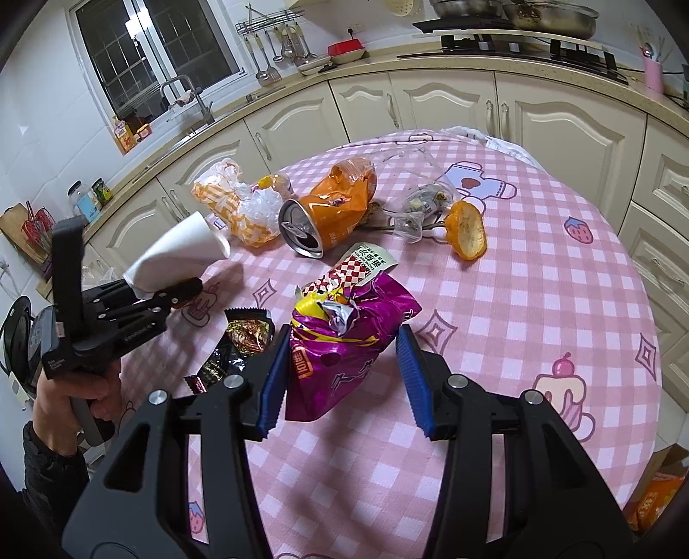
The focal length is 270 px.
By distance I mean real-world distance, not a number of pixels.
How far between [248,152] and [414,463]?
1.159m

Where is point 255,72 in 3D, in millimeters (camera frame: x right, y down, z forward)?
(-567, -1204, 1271)

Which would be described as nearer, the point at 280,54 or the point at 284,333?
the point at 284,333

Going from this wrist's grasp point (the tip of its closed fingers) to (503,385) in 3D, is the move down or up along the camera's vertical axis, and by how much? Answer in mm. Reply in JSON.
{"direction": "down", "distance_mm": 28}

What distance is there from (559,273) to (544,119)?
22.20 inches

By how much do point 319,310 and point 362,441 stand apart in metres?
0.078

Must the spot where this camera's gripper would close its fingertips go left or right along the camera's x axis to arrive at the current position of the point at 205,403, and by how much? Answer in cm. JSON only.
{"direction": "left", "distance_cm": 4.5}

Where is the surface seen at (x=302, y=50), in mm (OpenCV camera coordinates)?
(-285, -1416, 1306)

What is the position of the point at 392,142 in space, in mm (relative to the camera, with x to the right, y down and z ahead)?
(68, -178, 354)

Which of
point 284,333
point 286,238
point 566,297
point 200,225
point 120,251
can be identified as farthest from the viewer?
point 120,251

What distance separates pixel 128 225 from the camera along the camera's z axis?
2.689 ft

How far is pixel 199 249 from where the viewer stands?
0.648ft

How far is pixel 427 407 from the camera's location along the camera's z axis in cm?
7.1

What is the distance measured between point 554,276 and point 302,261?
0.204 m

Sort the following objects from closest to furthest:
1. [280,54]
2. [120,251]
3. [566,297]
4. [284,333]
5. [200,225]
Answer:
[284,333] < [566,297] < [200,225] < [120,251] < [280,54]

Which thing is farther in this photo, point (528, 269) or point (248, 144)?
point (248, 144)

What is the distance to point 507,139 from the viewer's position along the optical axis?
568mm

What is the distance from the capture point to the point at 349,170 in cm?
22.9

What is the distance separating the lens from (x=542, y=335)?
12.2 centimetres

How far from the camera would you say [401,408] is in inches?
4.96

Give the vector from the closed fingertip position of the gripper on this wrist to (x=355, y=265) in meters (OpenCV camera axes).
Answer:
(0.005, -0.036, 0.067)

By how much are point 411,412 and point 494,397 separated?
0.062 meters

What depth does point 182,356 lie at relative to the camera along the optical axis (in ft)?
0.652

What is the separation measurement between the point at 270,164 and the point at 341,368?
114.1 centimetres

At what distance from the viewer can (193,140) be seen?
0.847 metres

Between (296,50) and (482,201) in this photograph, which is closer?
(482,201)

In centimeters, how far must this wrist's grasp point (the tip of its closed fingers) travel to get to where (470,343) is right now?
7.2
